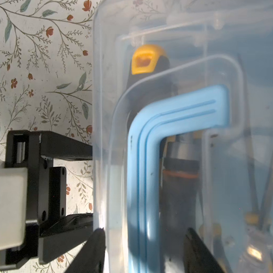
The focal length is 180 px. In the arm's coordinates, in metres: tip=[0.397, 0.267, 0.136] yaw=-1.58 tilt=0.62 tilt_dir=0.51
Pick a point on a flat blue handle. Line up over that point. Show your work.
Flat blue handle: at (144, 147)
Spot straight below the gripper: (143, 239)
Offset right in the image ≈ 0.002 m
Offset up in the image ≈ 0.046 m
Image right, in the arm's axes = (cos(yaw), sin(yaw)) = (cos(-1.58), sin(-1.58)) = (-0.009, -1.000)
Image up, in the arm's axes = (-sin(yaw), cos(yaw)) = (1.000, -0.009)
Move = offset right × image right + offset up × image up = 0.002 × (-0.009, -1.000) + 0.046 × (1.000, -0.009) = (0.046, -0.002) m
Goal = tip + move = (0.397, 0.267) + (0.046, -0.002) = (0.443, 0.265) m
Length of the move = √(0.046² + (-0.002)²) = 0.046 m
Already lined up (within 0.02 m)? 0.046 ≥ 0.02, so no
